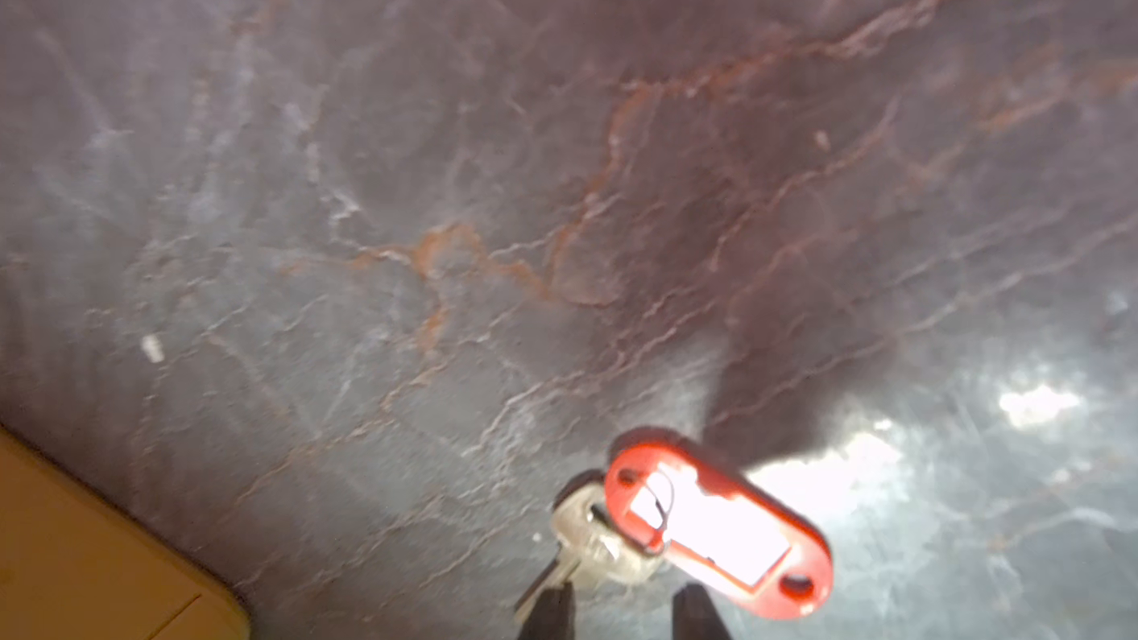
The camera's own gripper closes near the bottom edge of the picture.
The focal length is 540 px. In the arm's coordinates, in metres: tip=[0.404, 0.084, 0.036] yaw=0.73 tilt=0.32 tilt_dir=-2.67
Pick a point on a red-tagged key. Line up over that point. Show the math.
Red-tagged key: at (686, 507)
Going straight down, the gripper lands at: (649, 531)
Error right in the picture ≈ 0.008 m
Error up in the picture ≈ 0.008 m
Picture right, in the arm's axes = (cos(yaw), sin(yaw)) = (cos(0.73), sin(0.73)) = (0.745, 0.667)
Picture up, in the arm's axes = (-sin(yaw), cos(yaw)) = (-0.667, 0.745)
Move = error right × picture right + error up × picture up = 0.008 × (0.745, 0.667) + 0.008 × (-0.667, 0.745) = (0.001, 0.011) m
Goal = tip + move = (0.404, 0.084) + (0.001, 0.011) = (0.405, 0.095) m
Length of the move = √(0.001² + 0.011²) = 0.011 m
Lined up already (within 0.02 m)? 0.011 < 0.02, so yes
